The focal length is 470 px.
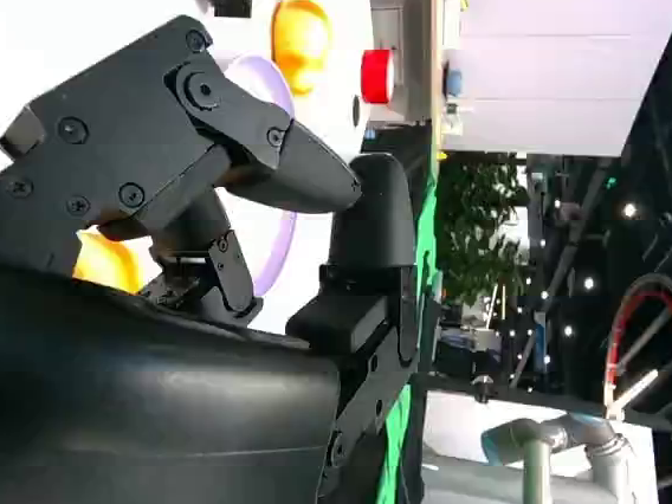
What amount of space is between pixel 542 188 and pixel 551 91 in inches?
107.72

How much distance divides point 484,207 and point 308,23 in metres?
4.02

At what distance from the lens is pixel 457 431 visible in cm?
184.5

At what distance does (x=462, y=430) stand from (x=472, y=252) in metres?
2.71

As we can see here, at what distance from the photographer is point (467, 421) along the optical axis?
1858 mm

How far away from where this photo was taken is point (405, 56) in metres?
2.31

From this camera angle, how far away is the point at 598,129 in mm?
2585

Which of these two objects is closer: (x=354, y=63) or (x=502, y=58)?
(x=354, y=63)

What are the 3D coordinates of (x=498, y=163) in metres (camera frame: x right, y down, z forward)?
(1.429, -0.774, 4.050)

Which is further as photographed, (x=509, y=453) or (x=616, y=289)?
(x=616, y=289)

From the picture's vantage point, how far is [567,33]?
7.218ft

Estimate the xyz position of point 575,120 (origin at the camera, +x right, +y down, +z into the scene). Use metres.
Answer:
(1.344, -0.742, 2.569)

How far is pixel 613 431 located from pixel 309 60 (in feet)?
5.60

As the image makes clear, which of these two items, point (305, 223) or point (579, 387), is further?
point (579, 387)

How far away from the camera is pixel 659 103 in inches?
156.76

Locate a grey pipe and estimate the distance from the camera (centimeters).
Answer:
[536,459], 128.6 centimeters

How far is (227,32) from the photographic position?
14.44 inches

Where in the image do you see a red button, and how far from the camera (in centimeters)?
(376, 77), 84.3 centimeters

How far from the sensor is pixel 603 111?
8.177ft
